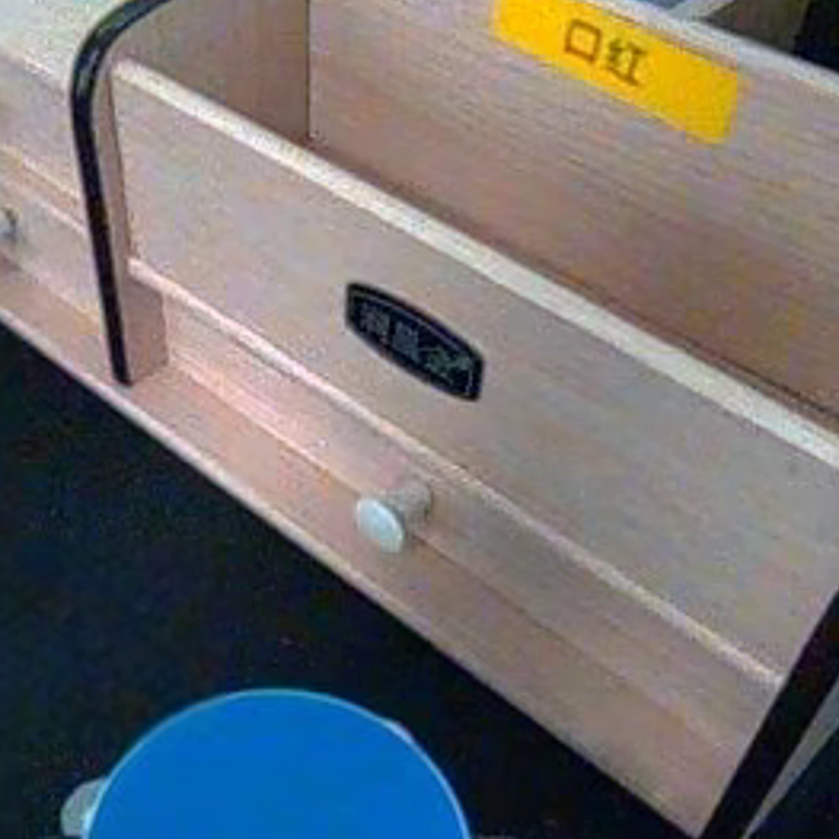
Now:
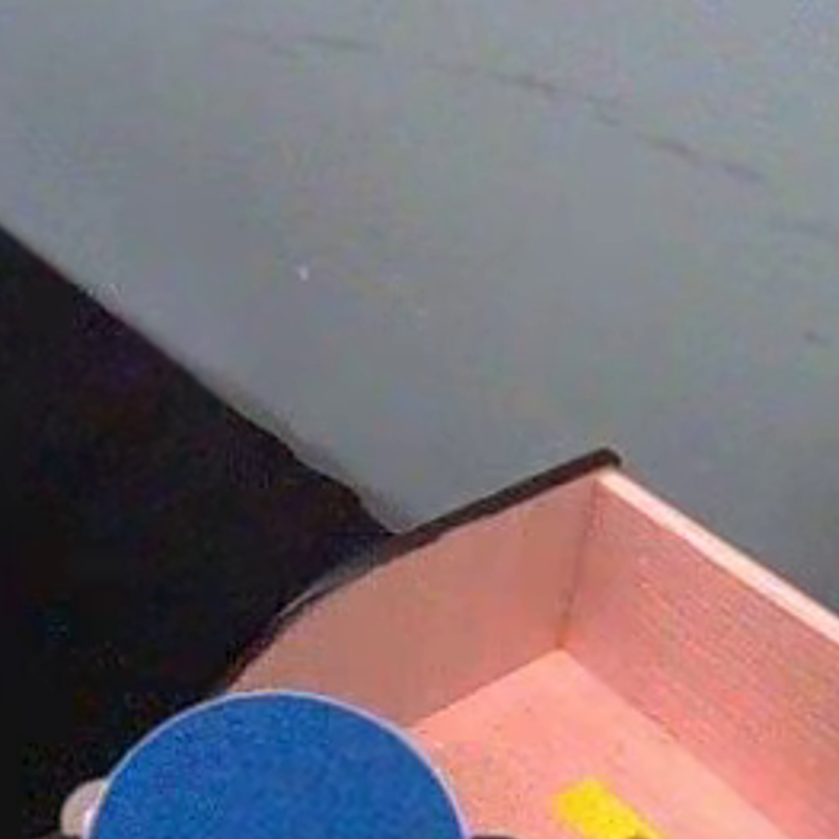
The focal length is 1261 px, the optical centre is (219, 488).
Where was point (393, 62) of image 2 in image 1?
out of view
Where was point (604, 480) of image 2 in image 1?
out of view
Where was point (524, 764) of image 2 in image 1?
out of view
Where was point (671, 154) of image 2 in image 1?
out of view
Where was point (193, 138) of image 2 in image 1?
out of view
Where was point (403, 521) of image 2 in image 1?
out of view
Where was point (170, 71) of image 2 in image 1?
out of view
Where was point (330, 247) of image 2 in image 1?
out of view
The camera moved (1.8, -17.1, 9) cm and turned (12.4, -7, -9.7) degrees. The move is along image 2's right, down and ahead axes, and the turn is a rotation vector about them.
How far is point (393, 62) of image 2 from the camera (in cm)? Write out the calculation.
Same point in image 1: out of view, so can't triangulate
Estimated depth: about 40.1 cm
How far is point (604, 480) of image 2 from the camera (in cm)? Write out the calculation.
Same point in image 1: out of view, so can't triangulate
Estimated depth: about 28.0 cm
